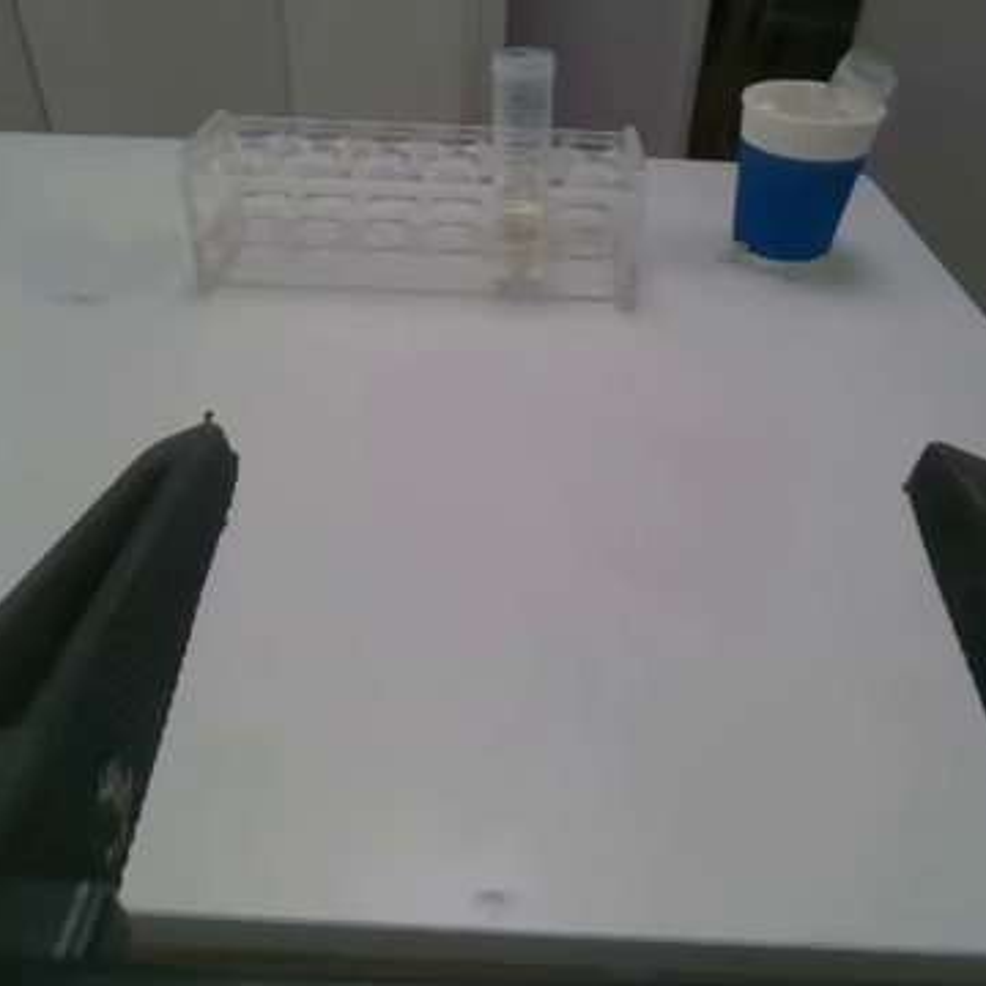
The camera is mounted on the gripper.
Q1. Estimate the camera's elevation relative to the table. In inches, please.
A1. ~9.0 inches.

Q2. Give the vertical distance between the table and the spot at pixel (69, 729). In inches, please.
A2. ~6.4 inches.

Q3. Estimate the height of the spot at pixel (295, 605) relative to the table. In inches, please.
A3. ~0.0 inches.

